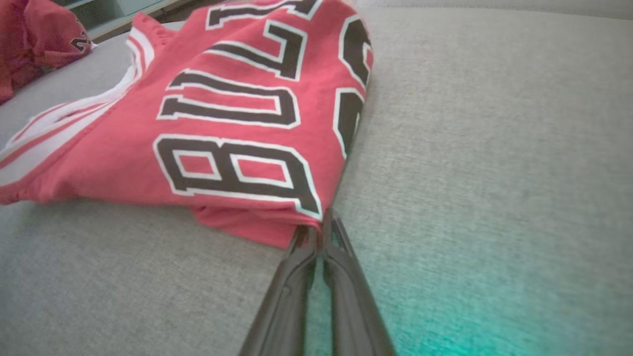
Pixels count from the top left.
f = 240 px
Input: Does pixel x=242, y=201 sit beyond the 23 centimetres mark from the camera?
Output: no
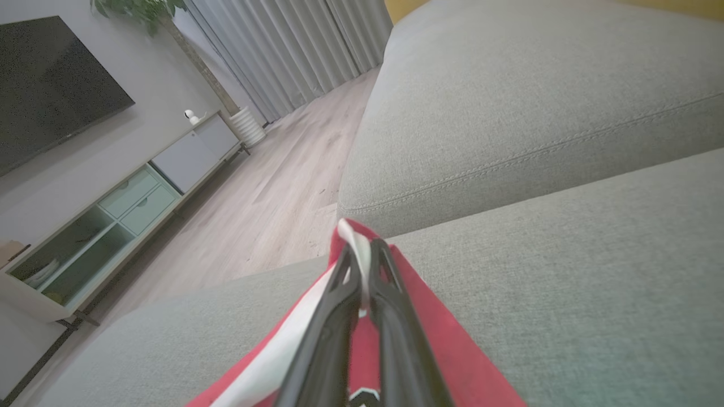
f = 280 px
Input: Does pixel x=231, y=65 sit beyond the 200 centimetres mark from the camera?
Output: yes
